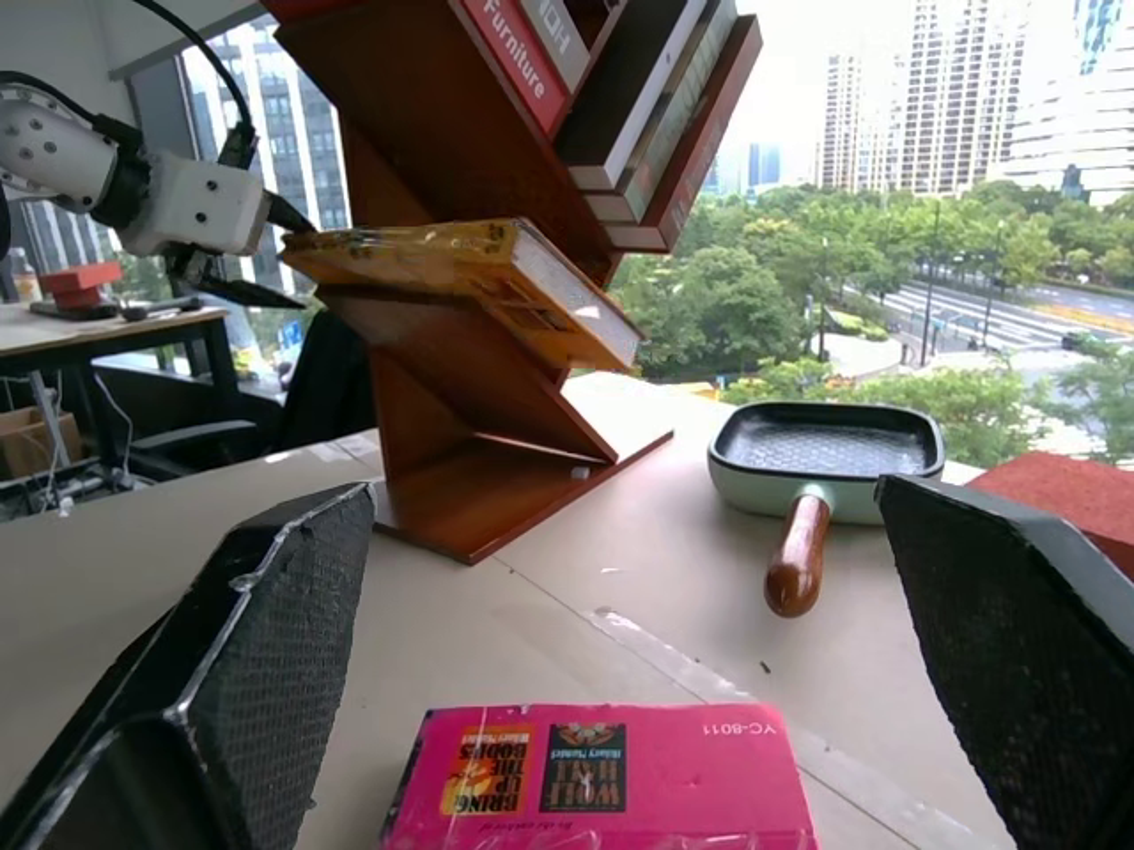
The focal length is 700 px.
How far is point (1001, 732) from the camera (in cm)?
7.2
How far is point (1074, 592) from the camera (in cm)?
6.4
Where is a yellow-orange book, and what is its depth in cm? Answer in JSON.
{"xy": [463, 271], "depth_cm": 39.2}
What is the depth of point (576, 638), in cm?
37.6
